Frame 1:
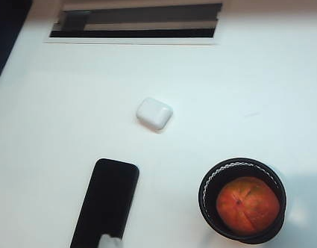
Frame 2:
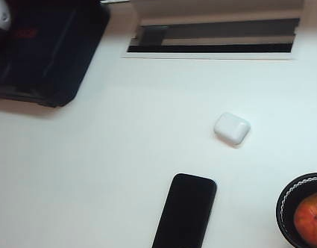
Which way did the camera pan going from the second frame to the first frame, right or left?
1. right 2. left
1.
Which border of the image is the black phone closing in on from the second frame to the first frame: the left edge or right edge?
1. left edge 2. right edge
1.
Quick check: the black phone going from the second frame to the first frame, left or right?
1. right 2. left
2.
